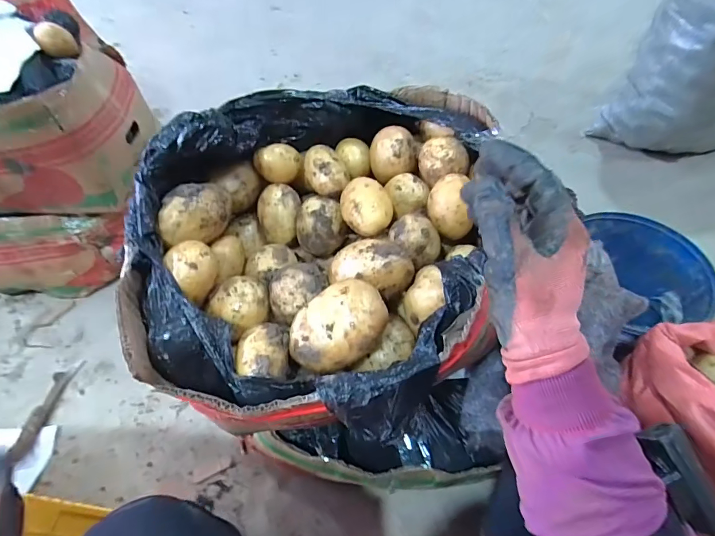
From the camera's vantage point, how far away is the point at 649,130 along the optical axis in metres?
1.096

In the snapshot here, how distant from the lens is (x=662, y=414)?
0.436m

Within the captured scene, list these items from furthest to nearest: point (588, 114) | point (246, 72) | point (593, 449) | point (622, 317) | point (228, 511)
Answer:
point (246, 72) > point (588, 114) > point (228, 511) > point (622, 317) > point (593, 449)

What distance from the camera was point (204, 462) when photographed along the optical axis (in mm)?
789

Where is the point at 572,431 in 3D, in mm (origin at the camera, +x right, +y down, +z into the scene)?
(137, 104, 253)

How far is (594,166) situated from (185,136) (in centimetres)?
99.9

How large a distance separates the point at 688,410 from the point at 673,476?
0.541ft

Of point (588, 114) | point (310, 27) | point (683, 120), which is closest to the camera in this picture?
point (683, 120)

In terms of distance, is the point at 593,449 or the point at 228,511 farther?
the point at 228,511

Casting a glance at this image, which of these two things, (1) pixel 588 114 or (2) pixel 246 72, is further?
(2) pixel 246 72

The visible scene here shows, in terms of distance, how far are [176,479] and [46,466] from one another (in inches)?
10.41

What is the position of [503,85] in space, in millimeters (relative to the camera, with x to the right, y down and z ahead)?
(506, -627, 1377)

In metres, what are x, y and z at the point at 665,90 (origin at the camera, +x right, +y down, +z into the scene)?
(0.778, -0.449, 0.996)

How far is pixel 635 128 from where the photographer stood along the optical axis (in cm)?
113.5

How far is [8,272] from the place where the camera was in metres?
0.955

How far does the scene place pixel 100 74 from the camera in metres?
0.811

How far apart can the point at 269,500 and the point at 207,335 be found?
1.669ft

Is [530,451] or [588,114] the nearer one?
[530,451]

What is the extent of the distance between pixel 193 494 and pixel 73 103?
0.732 m

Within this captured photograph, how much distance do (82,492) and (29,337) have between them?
0.427 meters

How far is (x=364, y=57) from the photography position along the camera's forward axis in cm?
176.1

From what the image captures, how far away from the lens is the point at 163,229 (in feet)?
1.450

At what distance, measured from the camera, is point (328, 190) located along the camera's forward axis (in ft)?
1.649
